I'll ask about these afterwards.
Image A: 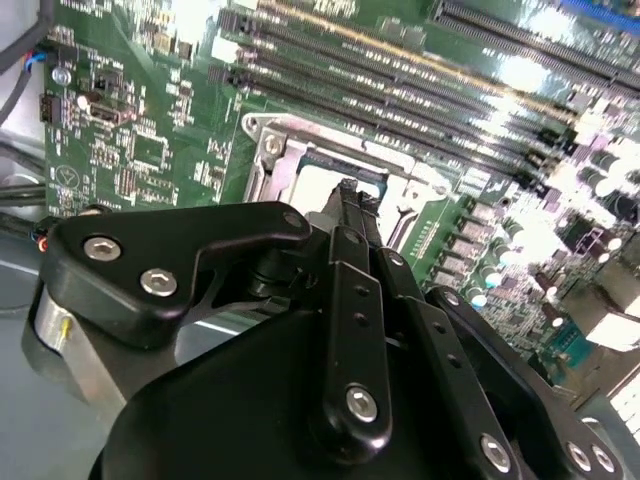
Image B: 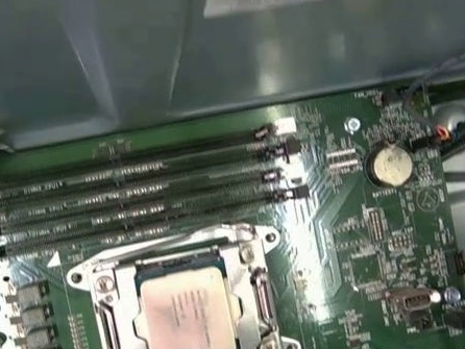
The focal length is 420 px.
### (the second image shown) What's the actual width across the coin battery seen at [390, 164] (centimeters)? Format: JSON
{"value_cm": 2.3}

